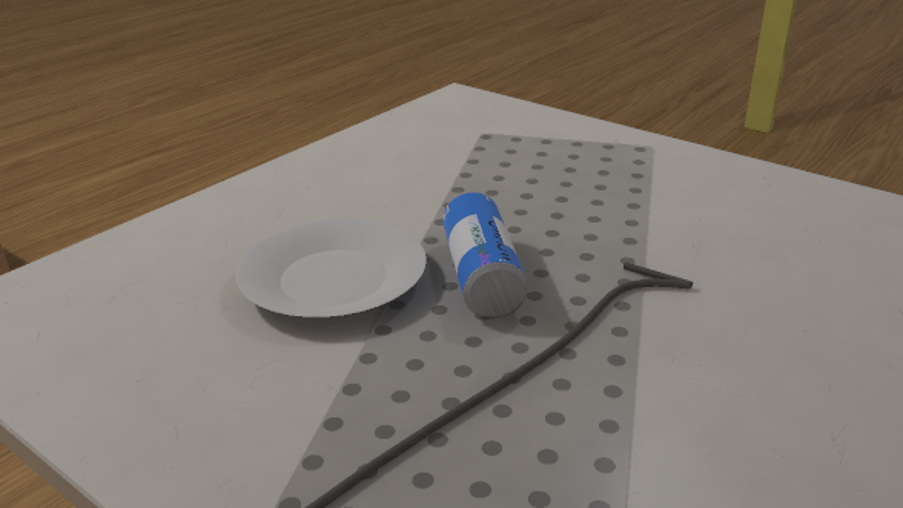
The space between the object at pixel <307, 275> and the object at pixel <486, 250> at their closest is 2 centimeters.
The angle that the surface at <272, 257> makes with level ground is 23 degrees.
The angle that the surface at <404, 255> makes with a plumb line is 68 degrees.
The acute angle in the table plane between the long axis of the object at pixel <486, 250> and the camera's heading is 7 degrees.
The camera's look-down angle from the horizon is 31 degrees.
